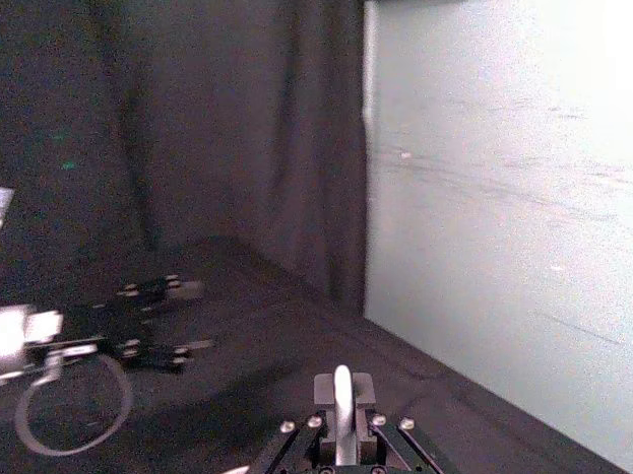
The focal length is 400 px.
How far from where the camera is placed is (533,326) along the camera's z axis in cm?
70.6

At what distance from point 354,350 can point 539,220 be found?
0.388m

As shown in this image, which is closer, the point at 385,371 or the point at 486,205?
the point at 385,371

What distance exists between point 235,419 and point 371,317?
662mm

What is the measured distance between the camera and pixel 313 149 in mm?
884

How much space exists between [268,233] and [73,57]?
498mm

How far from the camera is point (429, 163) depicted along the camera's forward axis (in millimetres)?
792

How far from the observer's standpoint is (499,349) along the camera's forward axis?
0.772 meters

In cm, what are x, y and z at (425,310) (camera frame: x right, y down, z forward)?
(24.2, 16.3, 89.1)

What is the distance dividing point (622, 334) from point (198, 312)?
0.643m

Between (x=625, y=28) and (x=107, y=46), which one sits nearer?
(x=625, y=28)

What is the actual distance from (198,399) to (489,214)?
0.567 m

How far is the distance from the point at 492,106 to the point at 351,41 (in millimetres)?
317

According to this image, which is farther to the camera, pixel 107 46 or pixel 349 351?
pixel 107 46

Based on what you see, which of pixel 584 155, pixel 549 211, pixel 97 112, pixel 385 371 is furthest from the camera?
pixel 97 112

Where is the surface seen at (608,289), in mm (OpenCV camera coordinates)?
(442, 80, 602)

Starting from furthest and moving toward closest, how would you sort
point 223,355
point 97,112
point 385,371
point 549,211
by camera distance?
point 97,112 > point 549,211 > point 223,355 > point 385,371

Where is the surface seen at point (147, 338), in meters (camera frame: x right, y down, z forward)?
(-0.155, 0.094, 0.367)

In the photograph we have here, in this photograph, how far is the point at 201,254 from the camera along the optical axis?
81.3 centimetres

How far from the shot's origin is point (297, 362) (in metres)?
0.496

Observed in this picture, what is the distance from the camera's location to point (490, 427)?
1.296 ft

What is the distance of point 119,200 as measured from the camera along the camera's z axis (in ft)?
2.524

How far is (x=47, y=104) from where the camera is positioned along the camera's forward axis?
0.649 metres
